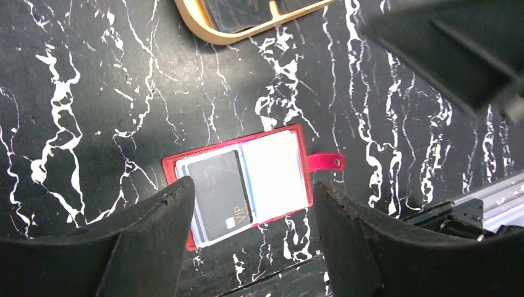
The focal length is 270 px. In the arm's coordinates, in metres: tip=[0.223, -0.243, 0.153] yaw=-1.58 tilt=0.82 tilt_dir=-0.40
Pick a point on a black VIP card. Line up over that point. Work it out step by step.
Black VIP card: pixel (215, 172)
Going straight down, the gripper lands at: (205, 152)
Offset right in the picture ≈ 0.008 m
Offset up in the picture ≈ -0.021 m
Picture right, in the arm's axes = (cos(yaw), sin(yaw)) = (cos(-1.58), sin(-1.58)) = (-0.009, -1.000)
Picture up, in the arm's axes = (-sin(yaw), cos(yaw)) = (1.000, -0.009)
Move = offset right × picture right + offset up × picture up = 0.008 × (-0.009, -1.000) + (-0.021) × (1.000, -0.009) = (-0.021, -0.008) m
New position = tip + move = (0.223, -0.243) + (-0.021, -0.008) = (0.202, -0.251) m
Length of the move = √((-0.021)² + (-0.008)²) = 0.022 m
Lined up already (within 0.02 m)? 0.022 ≥ 0.02, so no
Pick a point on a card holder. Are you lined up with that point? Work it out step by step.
Card holder: pixel (248, 171)
Going straight down, the gripper lands at: (205, 152)
Offset right in the picture ≈ 0.044 m
Offset up in the picture ≈ -0.023 m
Picture right, in the arm's axes = (cos(yaw), sin(yaw)) = (cos(-1.58), sin(-1.58)) = (-0.009, -1.000)
Picture up, in the arm's axes = (-sin(yaw), cos(yaw)) = (1.000, -0.009)
Move = offset right × picture right + offset up × picture up = 0.044 × (-0.009, -1.000) + (-0.023) × (1.000, -0.009) = (-0.023, -0.044) m
New position = tip + move = (0.223, -0.243) + (-0.023, -0.044) = (0.200, -0.287) m
Length of the move = √((-0.023)² + (-0.044)²) = 0.050 m
Lined up (within 0.02 m)? 0.050 ≥ 0.02, so no
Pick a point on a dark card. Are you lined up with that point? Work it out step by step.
Dark card: pixel (235, 15)
Going straight down, the gripper lands at: (205, 152)
Offset right in the picture ≈ 0.029 m
Offset up in the picture ≈ 0.132 m
Picture right, in the arm's axes = (cos(yaw), sin(yaw)) = (cos(-1.58), sin(-1.58)) = (-0.009, -1.000)
Picture up, in the arm's axes = (-sin(yaw), cos(yaw)) = (1.000, -0.009)
Move = offset right × picture right + offset up × picture up = 0.029 × (-0.009, -1.000) + 0.132 × (1.000, -0.009) = (0.132, -0.030) m
New position = tip + move = (0.223, -0.243) + (0.132, -0.030) = (0.355, -0.273) m
Length of the move = √(0.132² + (-0.030)²) = 0.135 m
Lined up (within 0.02 m)? 0.135 ≥ 0.02, so no
